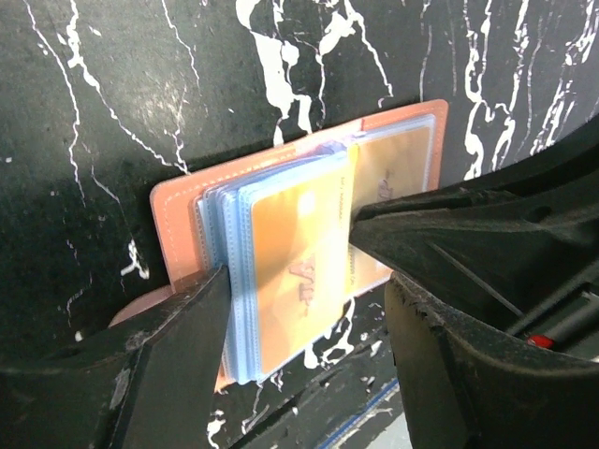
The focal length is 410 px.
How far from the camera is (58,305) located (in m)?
0.130

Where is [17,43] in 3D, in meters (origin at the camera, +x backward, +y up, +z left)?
(-0.099, 0.044, 0.068)

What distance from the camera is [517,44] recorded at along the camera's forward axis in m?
0.247

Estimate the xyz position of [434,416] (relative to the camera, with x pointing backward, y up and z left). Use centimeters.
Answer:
(-8.9, -4.3, -3.1)

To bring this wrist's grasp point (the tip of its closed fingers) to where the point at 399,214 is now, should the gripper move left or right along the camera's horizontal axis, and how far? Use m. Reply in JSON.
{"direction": "right", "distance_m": 0.042}

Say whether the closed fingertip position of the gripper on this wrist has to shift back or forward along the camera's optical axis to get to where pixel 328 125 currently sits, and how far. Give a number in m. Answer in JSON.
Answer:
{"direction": "forward", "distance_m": 0.024}

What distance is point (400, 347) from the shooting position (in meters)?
0.123

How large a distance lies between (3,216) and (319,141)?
0.366 feet

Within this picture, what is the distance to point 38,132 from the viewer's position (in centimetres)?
10.9

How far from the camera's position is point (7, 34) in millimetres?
97

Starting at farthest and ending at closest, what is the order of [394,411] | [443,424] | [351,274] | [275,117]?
1. [394,411]
2. [351,274]
3. [275,117]
4. [443,424]

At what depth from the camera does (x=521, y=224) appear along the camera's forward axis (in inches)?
5.52

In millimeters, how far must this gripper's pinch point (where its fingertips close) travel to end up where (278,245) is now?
16

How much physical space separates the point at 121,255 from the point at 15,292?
31 millimetres

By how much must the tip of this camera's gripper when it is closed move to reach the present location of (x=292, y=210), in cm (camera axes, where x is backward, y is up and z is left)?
(-0.4, 2.5, 0.5)

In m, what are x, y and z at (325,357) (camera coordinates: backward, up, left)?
(-0.244, -0.081, -0.016)

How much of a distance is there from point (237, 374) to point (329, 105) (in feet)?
0.395

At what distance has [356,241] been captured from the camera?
0.188 meters

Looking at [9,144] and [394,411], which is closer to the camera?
[9,144]

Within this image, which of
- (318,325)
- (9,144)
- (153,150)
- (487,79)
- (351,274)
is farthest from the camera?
(487,79)

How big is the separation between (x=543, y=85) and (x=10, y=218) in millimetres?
333

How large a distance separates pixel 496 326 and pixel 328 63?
129 mm

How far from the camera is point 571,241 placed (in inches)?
5.44

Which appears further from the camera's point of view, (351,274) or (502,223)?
(351,274)

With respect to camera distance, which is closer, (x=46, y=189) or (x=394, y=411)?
(x=46, y=189)

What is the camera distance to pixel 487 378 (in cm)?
6.3
